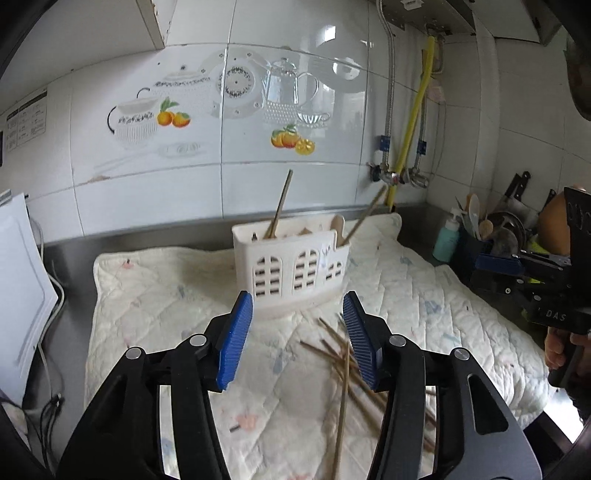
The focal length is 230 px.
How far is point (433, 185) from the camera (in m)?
0.66
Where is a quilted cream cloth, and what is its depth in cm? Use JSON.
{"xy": [276, 417], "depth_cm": 20.2}
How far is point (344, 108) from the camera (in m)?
0.45
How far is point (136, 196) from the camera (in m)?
0.35
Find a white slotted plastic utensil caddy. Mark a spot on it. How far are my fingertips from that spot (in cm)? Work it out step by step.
Where the fingertips would meet: at (297, 298), depth ≈ 13.1 cm
White slotted plastic utensil caddy: at (288, 272), depth ≈ 33.5 cm
Ahead = object depth - fingertip depth = 33.5 - 13.1 = 20.4 cm
Right of the fingertips ≈ -1.4 cm
Down from the fingertips ≈ 1.5 cm
Distance = √(ahead² + right² + down²) = √(20.4² + (-1.4)² + 1.5²) = 20.5 cm
